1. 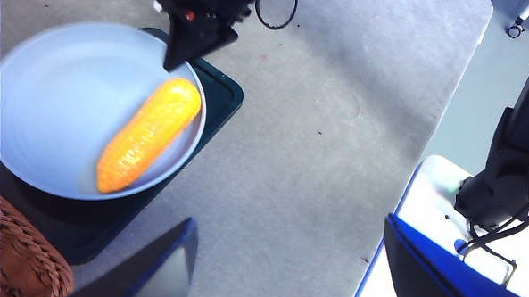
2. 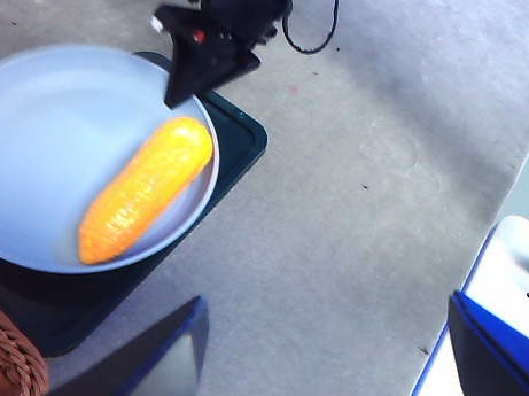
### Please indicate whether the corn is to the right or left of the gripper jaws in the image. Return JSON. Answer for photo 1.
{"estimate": "left"}

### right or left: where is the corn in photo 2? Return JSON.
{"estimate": "left"}

